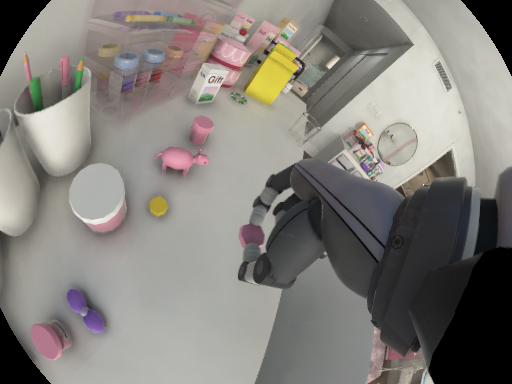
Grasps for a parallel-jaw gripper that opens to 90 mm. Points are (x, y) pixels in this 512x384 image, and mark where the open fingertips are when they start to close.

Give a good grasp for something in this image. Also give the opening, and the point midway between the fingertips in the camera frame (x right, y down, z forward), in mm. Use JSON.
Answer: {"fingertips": [[184, 128], [212, 140]], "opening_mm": 58, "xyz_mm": [-106, -106, 287]}

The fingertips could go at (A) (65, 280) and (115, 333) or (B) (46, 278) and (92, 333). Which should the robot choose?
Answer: A

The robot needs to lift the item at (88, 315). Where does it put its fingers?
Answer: [[77, 322], [96, 298]]

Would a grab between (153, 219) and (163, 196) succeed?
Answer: Yes

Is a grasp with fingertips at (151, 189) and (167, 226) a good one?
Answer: Yes

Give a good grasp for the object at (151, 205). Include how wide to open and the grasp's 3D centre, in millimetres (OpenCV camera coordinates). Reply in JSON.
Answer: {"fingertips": [[150, 223], [164, 192]], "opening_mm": 49, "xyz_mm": [-130, 20, 199]}

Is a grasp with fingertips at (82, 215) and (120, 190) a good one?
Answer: No

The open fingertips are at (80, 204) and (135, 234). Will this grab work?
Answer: No

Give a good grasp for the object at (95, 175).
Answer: [[72, 220], [130, 186]]

